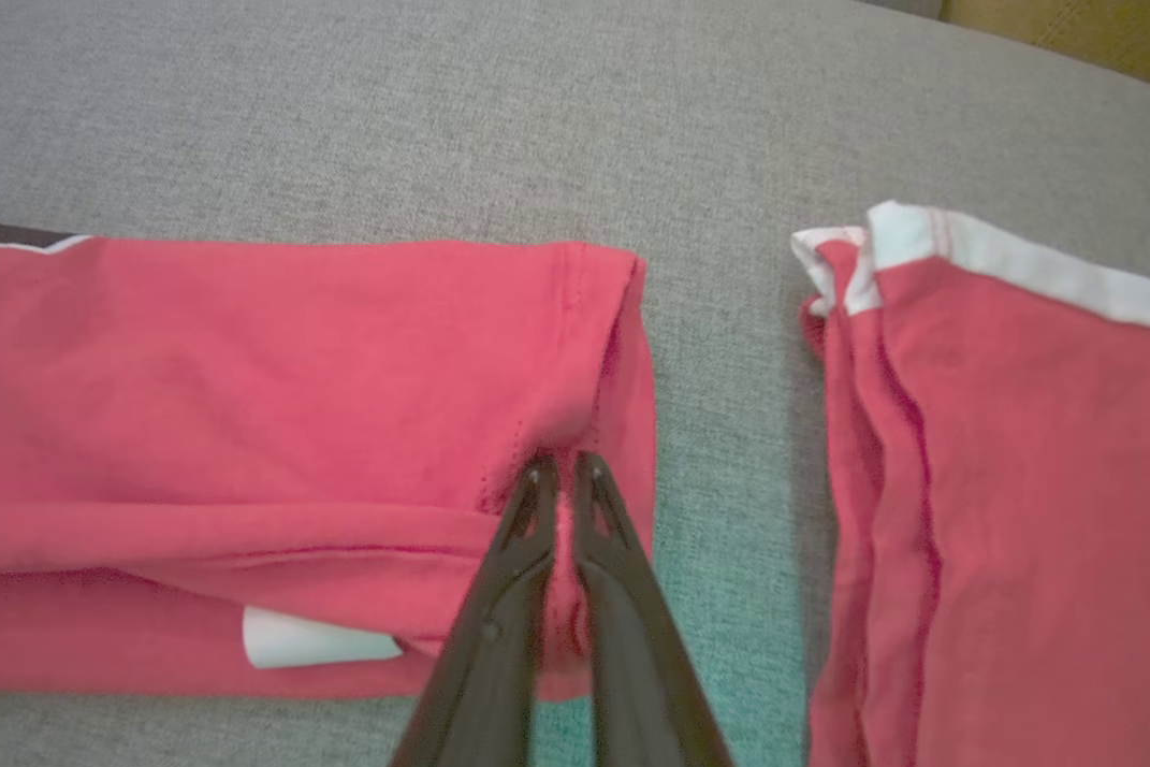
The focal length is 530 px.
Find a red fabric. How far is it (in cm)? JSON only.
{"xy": [201, 428], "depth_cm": 11.1}
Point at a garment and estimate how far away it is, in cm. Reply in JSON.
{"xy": [1036, 372], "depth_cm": 10.9}
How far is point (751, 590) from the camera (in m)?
0.125
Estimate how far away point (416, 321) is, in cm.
12.6
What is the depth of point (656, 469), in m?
0.131
